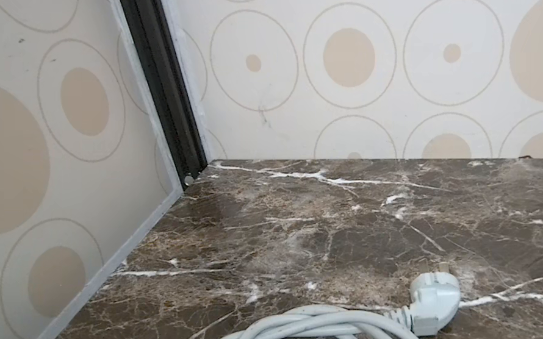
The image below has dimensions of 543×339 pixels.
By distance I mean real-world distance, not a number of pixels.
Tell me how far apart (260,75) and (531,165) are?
315 mm

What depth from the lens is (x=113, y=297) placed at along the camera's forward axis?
335mm

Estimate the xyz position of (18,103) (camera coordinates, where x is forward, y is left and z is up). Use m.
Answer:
(0.379, 0.194, 0.044)

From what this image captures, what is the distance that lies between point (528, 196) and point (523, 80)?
0.137m

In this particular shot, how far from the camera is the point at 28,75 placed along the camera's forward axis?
0.388 m

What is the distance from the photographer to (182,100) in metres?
0.537

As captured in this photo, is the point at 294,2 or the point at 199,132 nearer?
the point at 294,2

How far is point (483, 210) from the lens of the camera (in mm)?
336

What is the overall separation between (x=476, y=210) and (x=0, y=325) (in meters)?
0.394

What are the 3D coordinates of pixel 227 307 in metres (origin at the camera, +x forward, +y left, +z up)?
(0.299, 0.030, -0.095)

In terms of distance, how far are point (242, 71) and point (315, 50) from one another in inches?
3.57

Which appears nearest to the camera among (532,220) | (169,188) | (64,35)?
(532,220)

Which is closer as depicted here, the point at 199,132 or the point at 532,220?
the point at 532,220

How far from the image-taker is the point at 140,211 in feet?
1.644

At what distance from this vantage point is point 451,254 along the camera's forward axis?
0.975ft

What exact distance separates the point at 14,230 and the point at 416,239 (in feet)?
1.051

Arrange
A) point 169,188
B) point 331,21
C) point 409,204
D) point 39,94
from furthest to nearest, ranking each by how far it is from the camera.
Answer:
point 169,188
point 331,21
point 39,94
point 409,204

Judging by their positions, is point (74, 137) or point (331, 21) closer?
point (74, 137)

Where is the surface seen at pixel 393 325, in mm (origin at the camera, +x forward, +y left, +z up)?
(219, -70, -84)

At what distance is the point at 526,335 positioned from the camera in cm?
22.0

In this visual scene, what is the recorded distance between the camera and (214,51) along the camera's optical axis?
512mm

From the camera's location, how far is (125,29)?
1.623 feet

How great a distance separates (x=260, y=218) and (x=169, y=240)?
0.268 ft
